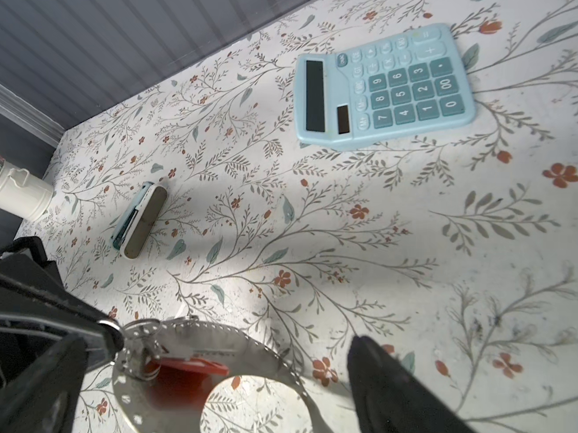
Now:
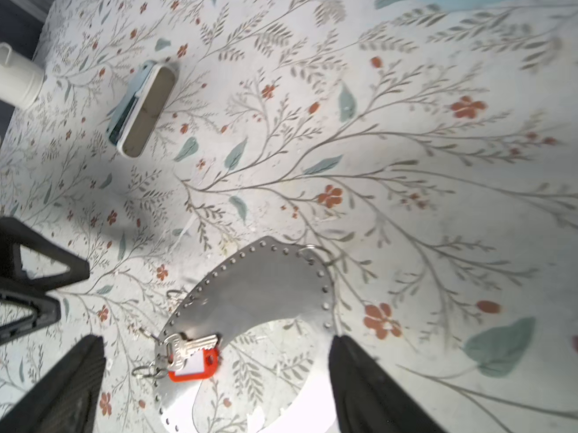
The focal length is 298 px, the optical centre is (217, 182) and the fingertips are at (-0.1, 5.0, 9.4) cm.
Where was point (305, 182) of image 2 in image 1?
[265, 269]
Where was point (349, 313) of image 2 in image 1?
[302, 369]
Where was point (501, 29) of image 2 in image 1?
[370, 163]
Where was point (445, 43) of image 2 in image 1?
[342, 171]
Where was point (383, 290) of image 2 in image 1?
[323, 346]
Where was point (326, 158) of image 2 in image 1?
[278, 250]
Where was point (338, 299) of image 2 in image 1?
[293, 358]
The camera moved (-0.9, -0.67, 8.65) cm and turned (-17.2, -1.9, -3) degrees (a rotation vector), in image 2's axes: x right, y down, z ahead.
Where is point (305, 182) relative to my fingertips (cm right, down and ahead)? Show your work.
Match in image 1: (265, 269)
Lens distortion: small
Corrected for the turn = (265, 269) rotated by (17.2, 1.9, 3) degrees = (271, 180)
Disparity in x = 271 - 305 = -34 px
Pixels from centre = 271 - 217 = 54 px
Depth = (focal length * move right - pixels from centre * move ahead) / disparity = (298 * (-0.9) - 54 * 8.65) / (-34) = (-268.2 - 467.1) / (-34) = -735.3 / (-34) = 21.6 cm
Right of the camera = (x - centre x) * depth / focal length = (305 - 217) * 21.6 / 298 = 6.4 cm
Down from the camera = (y - centre y) * depth / focal length = (182 - 182) * 21.6 / 298 = 0.0 cm
From the fingertips = (right, down, depth) - fingertips = (6.4, 0.0, 21.6) - (-0.1, 5.0, 9.4) = (6.5, -5.0, 12.2) cm
Is that point where the fingertips would close? no
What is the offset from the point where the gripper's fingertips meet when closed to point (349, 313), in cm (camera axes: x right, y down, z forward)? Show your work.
Match in image 1: (302, 369)
Lens distortion: small
Corrected for the turn = (302, 369) rotated by (17.2, 1.9, 3) degrees = (295, 266)
Disparity in x = 295 - 349 = -54 px
Pixels from centre = 295 - 217 = 78 px
Depth = (focal length * move right - pixels from centre * move ahead) / disparity = (298 * (-0.9) - 78 * 8.65) / (-54) = (-268.2 - 674.7) / (-54) = -942.9 / (-54) = 17.5 cm
Right of the camera ≈ 7.8 cm
Down from the camera ≈ 7.3 cm
From the fingertips = (right, down, depth) - fingertips = (7.8, 7.3, 17.5) - (-0.1, 5.0, 9.4) = (7.9, 2.3, 8.1) cm
Is that point where the fingertips would close? no
